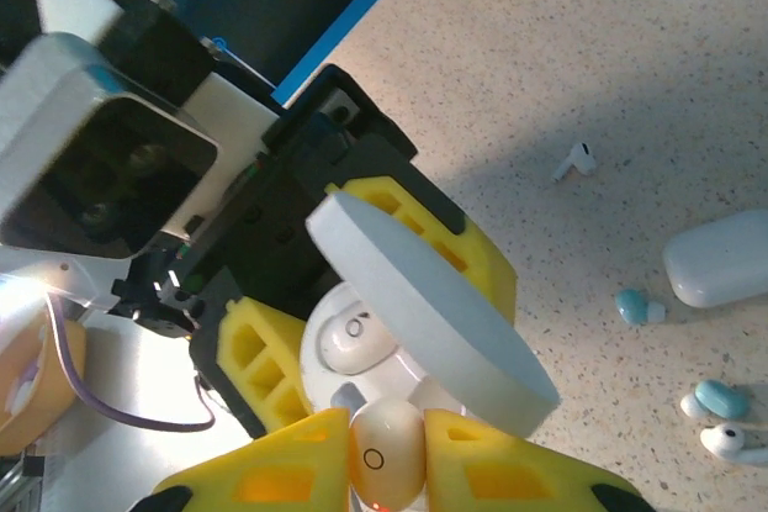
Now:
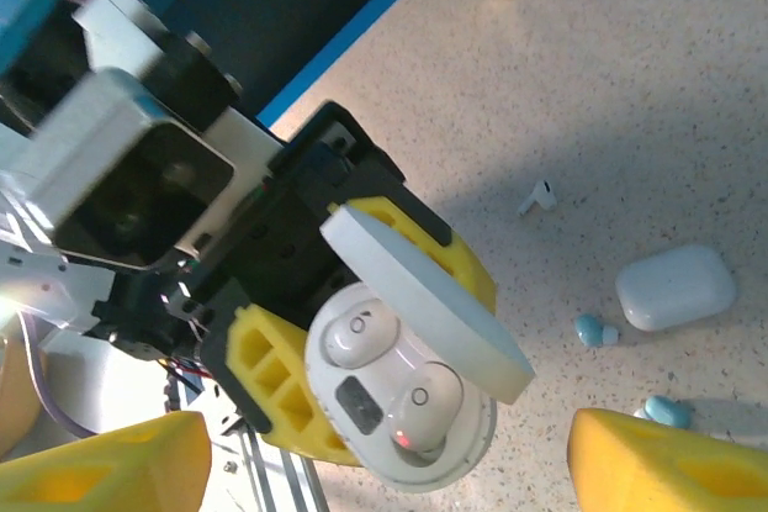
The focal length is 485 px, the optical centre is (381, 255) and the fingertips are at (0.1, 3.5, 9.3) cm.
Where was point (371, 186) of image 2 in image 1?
[374, 165]
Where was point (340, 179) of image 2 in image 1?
[339, 156]
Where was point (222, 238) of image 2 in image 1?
[214, 221]
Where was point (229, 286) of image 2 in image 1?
[221, 276]
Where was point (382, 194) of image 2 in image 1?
[386, 173]
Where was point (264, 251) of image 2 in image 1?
[259, 235]
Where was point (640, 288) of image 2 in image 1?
[691, 259]
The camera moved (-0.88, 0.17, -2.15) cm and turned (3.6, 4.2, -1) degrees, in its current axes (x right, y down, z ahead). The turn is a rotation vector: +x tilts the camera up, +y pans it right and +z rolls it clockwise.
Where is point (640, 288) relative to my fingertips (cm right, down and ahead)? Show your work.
In image 1: (691, 259)
Lens distortion: small
With the camera's turn undone = (691, 259) rotated by (-3.6, -4.2, 1) degrees = (643, 294)
Shift in y = 294 − 288 = 6 px, too small to triangulate
Estimated depth ≈ 29.2 cm
Right of the camera ≈ 15.8 cm
Down from the camera ≈ 2.0 cm
From the fingertips = (right, down, depth) − fingertips = (15.8, 2.0, 29.2) − (0.1, 3.5, 9.3) = (15.7, -1.5, 19.9) cm
Between the fingers? no
